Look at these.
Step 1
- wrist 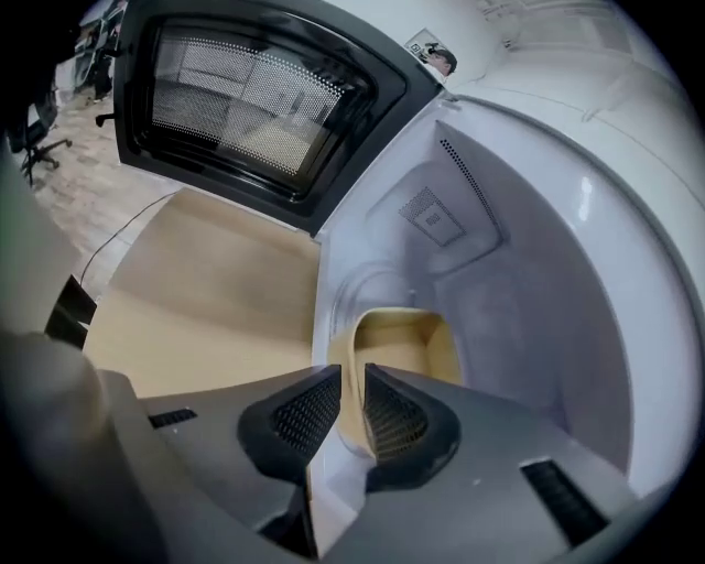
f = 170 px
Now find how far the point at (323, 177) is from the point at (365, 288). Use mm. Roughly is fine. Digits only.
141

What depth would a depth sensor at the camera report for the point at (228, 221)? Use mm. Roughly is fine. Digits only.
181

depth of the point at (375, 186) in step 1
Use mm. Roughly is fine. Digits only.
165

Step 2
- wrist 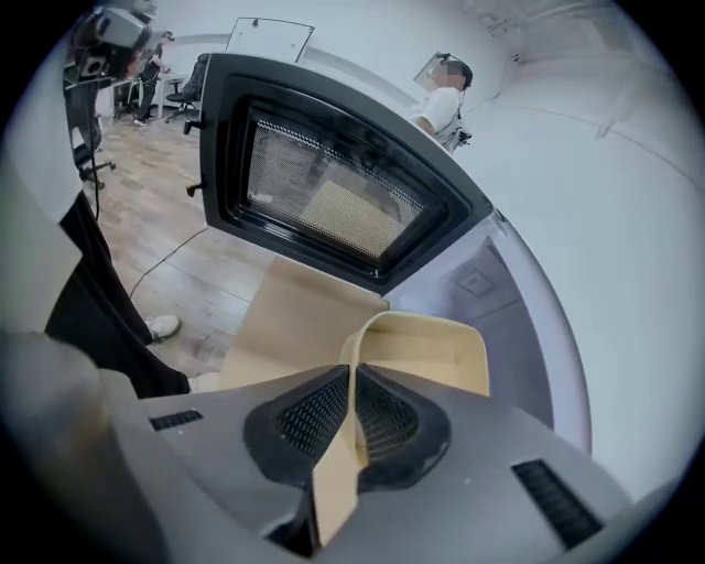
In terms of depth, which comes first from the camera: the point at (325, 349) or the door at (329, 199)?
door at (329, 199)

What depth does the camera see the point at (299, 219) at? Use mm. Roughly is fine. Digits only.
219

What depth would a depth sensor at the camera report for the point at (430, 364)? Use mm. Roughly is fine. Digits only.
159

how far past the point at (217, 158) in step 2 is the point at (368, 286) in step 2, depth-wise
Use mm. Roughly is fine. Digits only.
170

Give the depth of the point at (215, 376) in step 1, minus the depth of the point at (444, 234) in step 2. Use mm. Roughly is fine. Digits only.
-81

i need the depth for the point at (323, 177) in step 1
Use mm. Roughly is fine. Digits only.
167

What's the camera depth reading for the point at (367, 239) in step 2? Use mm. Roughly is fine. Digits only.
238

